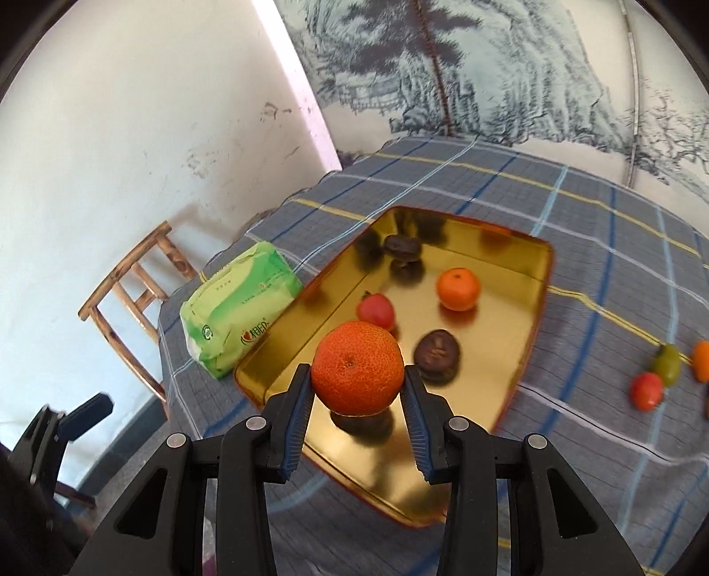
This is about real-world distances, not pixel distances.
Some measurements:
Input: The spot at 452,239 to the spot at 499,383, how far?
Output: 0.153m
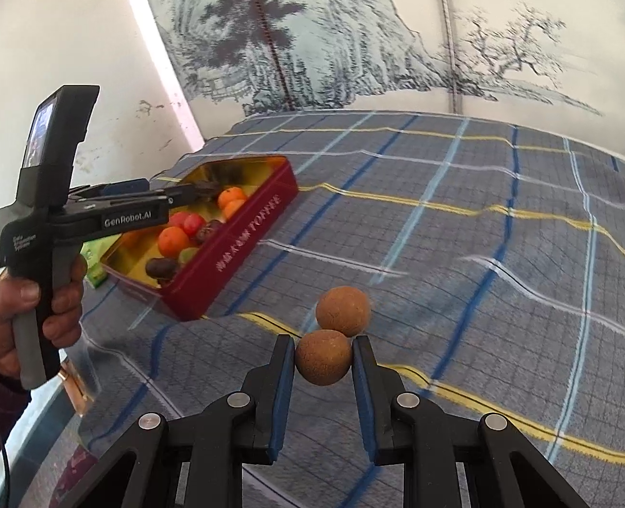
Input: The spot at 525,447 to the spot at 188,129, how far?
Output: 1.373m
